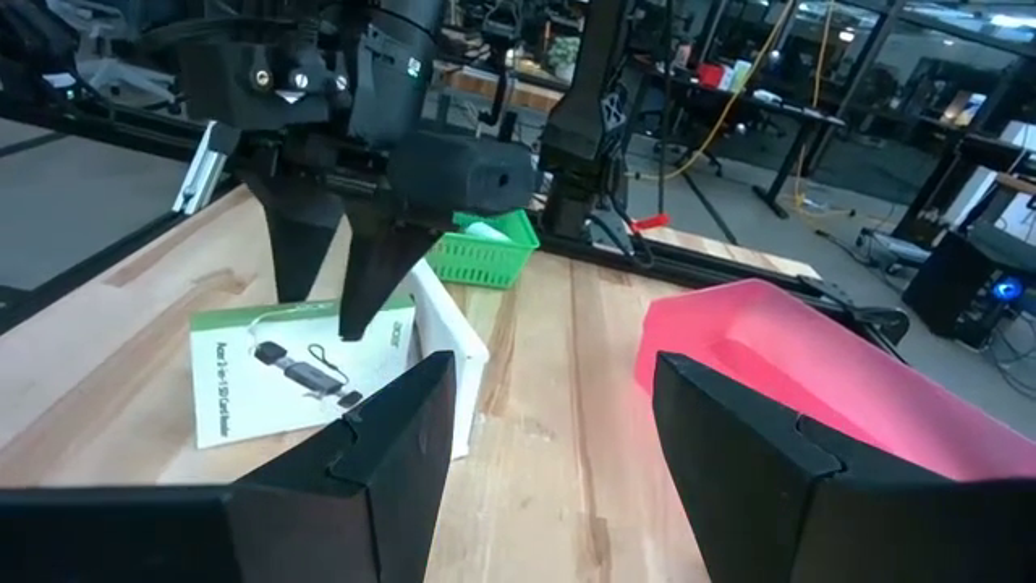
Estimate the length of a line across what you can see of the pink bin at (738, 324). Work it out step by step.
Physical size ~ 27.3 cm
Edges: (646, 319), (995, 420)
Size in pixels = sqrt((995 - 646)**2 + (420 - 319)**2) = 363 px
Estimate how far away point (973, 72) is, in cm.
396.4
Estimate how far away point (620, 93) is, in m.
0.538
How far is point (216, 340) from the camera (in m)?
0.255
